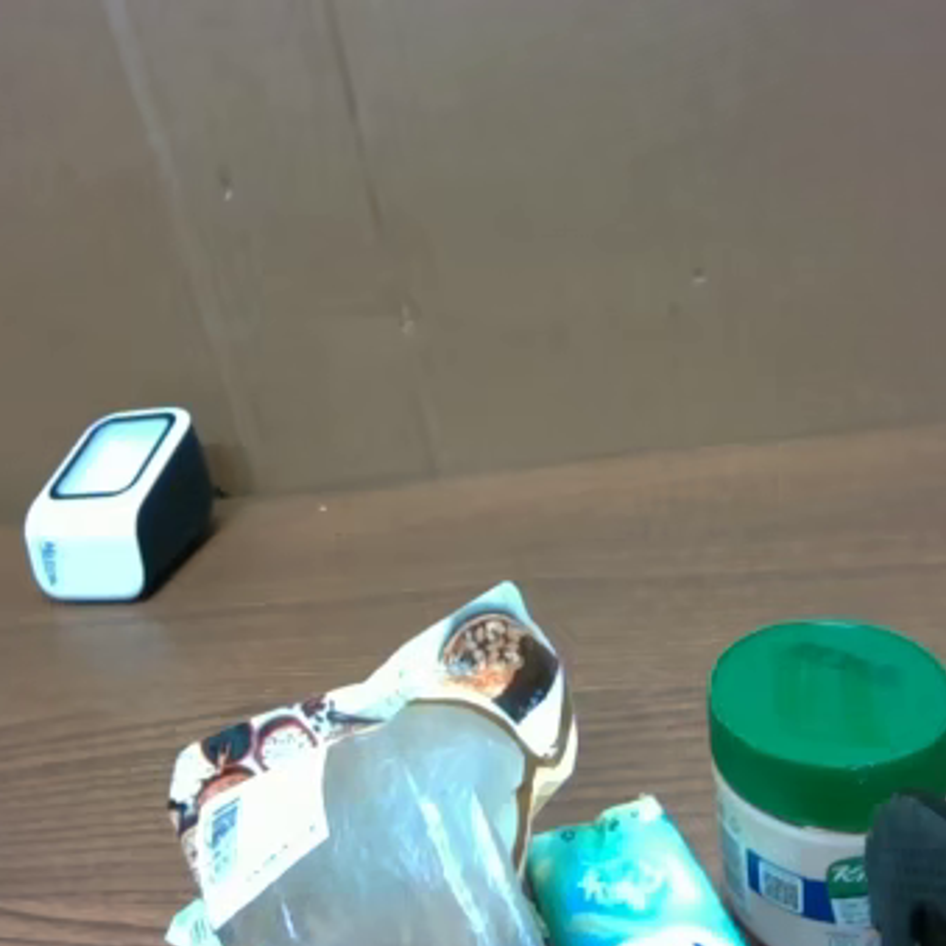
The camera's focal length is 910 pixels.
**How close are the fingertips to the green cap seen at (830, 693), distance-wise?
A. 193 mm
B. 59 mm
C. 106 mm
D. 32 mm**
A

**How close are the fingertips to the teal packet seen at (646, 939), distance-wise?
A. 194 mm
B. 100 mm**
A

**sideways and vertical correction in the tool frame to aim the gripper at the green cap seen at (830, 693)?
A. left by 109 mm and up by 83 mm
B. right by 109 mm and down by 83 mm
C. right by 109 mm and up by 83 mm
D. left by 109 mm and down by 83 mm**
B

